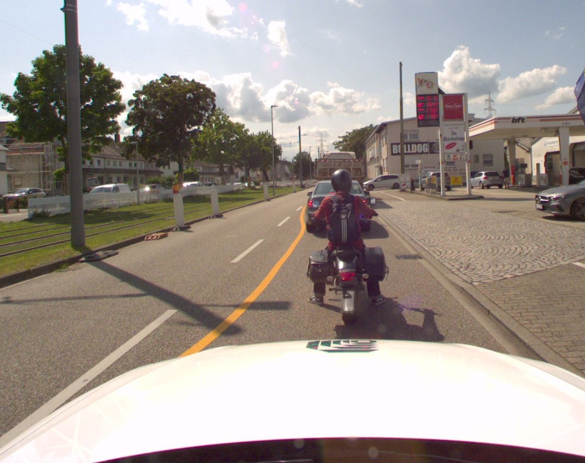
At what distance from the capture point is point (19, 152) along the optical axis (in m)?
50.9

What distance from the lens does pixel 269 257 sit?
28.3 ft

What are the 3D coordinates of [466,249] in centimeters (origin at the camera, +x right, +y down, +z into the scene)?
(349, 35, 833)

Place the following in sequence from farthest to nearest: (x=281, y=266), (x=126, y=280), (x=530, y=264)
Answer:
(x=281, y=266), (x=126, y=280), (x=530, y=264)

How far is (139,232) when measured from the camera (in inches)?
554

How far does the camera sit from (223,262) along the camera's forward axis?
8.38 metres

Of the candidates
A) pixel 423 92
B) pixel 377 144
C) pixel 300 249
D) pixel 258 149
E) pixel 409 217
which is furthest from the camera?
pixel 258 149

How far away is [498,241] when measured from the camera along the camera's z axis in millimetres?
8890

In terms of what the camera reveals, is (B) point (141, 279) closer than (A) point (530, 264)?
No

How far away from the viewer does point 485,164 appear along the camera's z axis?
5642cm

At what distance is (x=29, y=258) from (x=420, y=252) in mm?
8230

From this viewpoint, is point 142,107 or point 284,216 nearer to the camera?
point 284,216

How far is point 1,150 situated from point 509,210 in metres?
47.8

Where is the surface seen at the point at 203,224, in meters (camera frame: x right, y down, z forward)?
(-3.26, -0.33, 16.62)

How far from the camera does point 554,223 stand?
1084 cm

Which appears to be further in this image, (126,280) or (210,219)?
(210,219)

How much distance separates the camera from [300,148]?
6927 centimetres

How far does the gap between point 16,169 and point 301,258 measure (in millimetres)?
53297

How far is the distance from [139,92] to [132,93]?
0.82 meters

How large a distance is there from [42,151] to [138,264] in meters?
47.2

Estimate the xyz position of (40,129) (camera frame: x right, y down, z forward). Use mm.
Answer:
(-13247, -5457, 23866)

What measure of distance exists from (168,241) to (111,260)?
2.39 meters

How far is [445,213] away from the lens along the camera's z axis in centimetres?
1529
